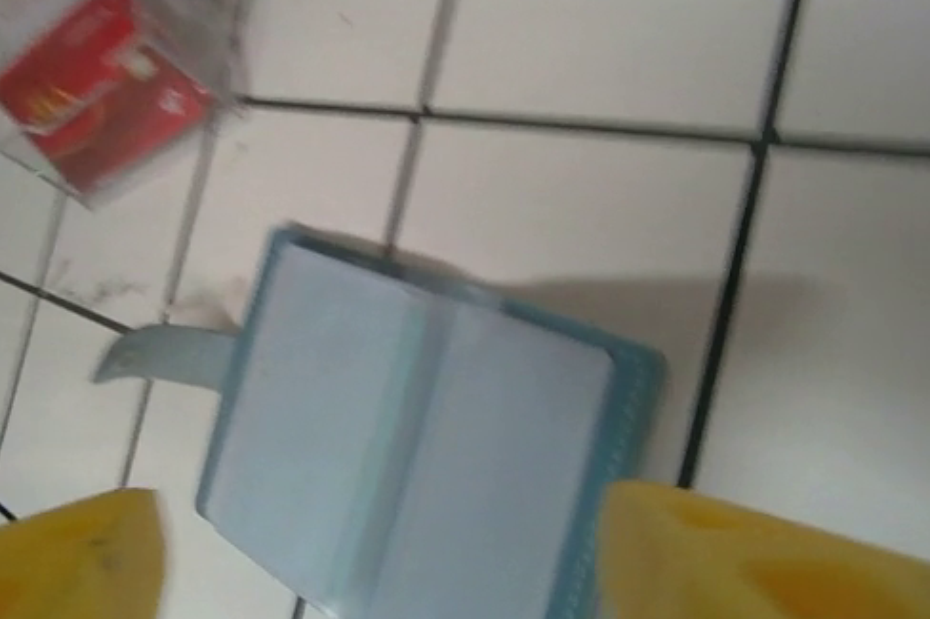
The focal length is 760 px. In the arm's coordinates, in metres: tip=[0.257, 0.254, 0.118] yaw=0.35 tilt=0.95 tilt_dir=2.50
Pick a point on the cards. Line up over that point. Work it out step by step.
Cards: pixel (100, 29)
Going straight down, the gripper lands at: (661, 492)
Error right in the image ~ -0.166 m
Error up in the image ~ 0.163 m
Image right, in the arm's axes = (cos(yaw), sin(yaw)) = (cos(0.35), sin(0.35)) = (0.939, 0.343)
Image up, in the arm's axes = (-sin(yaw), cos(yaw)) = (-0.343, 0.939)
Move = error right * image right + error up * image up = -0.166 * (0.939, 0.343) + 0.163 * (-0.343, 0.939) = (-0.212, 0.096) m
Goal = tip + move = (0.257, 0.254) + (-0.212, 0.096) = (0.045, 0.350) m
Distance to move = sqrt((-0.212)**2 + 0.096**2) = 0.233 m
Lined up before the move (within 0.02 m)? 0.233 >= 0.02, so no
